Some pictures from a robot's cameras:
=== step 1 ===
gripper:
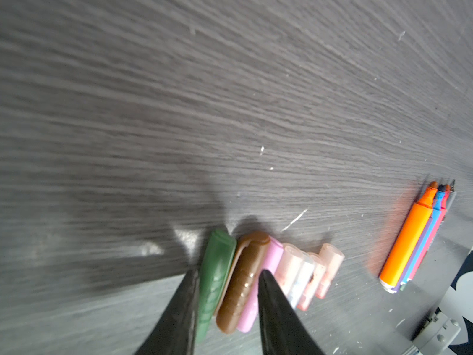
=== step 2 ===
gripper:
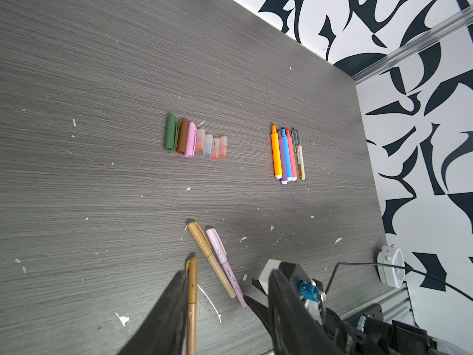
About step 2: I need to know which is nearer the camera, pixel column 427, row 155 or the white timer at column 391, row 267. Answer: white timer at column 391, row 267
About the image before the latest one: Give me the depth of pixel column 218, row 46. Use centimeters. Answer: 7.3
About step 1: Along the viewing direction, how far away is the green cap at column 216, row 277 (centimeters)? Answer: 9.7
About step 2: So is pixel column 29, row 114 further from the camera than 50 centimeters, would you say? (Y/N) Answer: N
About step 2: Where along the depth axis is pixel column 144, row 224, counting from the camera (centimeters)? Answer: 28.1
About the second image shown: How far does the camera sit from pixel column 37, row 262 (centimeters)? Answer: 21.4
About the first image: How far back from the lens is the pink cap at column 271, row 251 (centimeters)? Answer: 11.3
